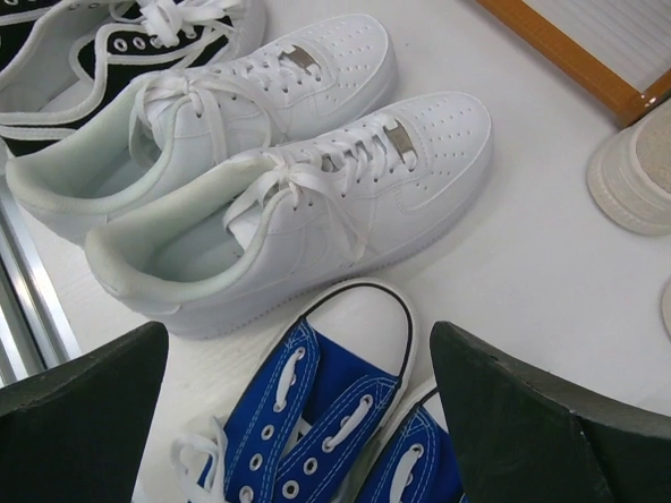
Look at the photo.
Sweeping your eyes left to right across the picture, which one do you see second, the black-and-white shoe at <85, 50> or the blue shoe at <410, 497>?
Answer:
the blue shoe
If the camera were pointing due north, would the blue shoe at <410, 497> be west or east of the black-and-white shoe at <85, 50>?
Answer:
east
